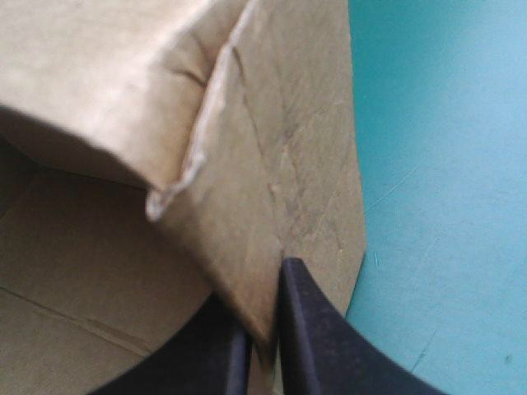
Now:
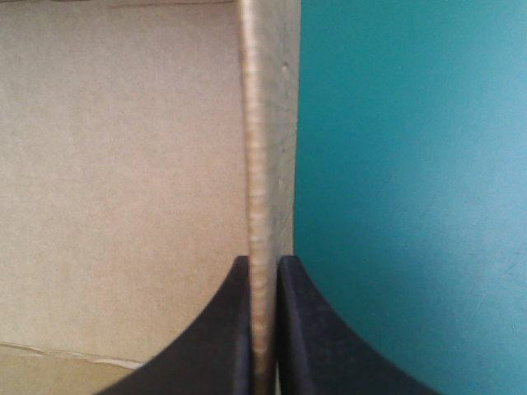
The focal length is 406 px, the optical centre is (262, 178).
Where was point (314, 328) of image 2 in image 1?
on the gripper
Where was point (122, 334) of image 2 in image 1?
out of view
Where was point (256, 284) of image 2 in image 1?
moved
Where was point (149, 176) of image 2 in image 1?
out of view
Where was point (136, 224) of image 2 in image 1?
out of view
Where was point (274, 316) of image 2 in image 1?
on the gripper
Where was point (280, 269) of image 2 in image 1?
on the gripper
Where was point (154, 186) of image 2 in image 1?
out of view
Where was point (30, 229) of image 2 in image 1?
out of view
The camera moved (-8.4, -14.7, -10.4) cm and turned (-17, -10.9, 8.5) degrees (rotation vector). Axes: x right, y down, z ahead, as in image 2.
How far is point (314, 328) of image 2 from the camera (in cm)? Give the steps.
Match in image 1: it moves with the camera, so can't triangulate
Estimated depth ≈ 8.1 cm
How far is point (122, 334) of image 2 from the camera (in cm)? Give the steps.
Match in image 1: out of view, so can't triangulate
Estimated depth ≈ 22.7 cm
